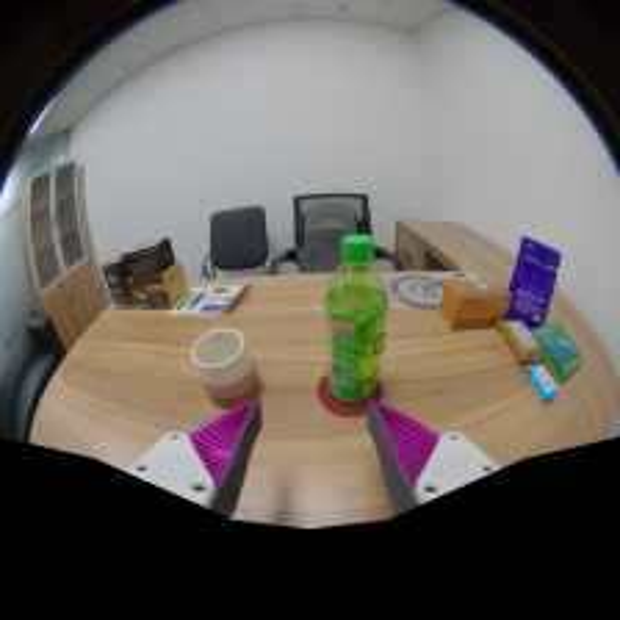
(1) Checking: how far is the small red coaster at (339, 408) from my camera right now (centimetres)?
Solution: 28.7 centimeters
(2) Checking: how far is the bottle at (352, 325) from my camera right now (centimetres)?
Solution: 22.8 centimeters
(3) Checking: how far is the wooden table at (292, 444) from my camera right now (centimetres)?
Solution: 24.8 centimeters
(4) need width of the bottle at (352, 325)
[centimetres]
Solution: 5.5 centimeters
